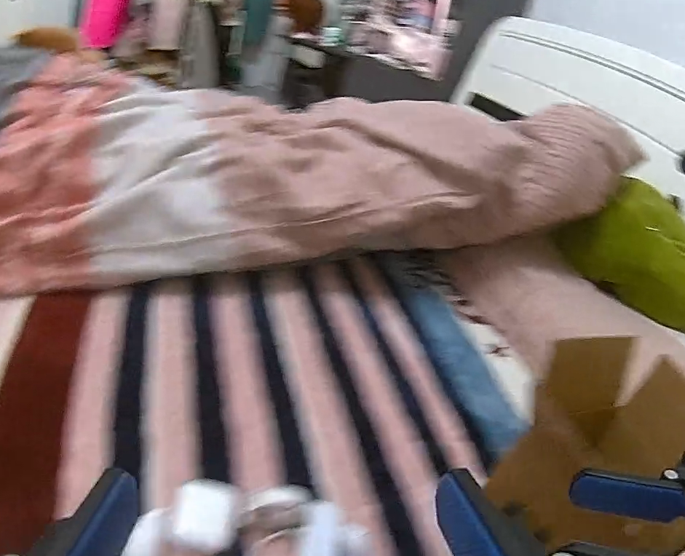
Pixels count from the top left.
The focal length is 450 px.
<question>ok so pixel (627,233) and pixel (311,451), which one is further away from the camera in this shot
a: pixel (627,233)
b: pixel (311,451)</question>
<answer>a</answer>
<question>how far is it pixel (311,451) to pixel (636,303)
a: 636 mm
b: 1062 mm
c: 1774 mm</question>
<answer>a</answer>
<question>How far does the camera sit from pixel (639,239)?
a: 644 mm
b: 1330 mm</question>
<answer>a</answer>
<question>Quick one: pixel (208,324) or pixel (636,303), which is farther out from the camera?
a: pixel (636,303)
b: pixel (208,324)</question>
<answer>a</answer>
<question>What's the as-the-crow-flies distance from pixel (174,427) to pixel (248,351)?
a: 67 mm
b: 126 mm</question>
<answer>b</answer>
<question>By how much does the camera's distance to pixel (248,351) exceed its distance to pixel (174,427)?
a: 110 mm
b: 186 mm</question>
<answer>a</answer>
